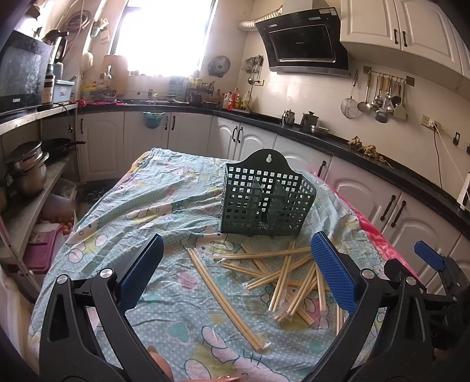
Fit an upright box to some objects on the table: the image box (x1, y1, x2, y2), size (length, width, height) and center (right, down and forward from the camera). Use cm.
- wooden chopsticks: [287, 262, 316, 316], [12.0, 2.1, 1.9], [11.0, 15.3, 23.8] cm

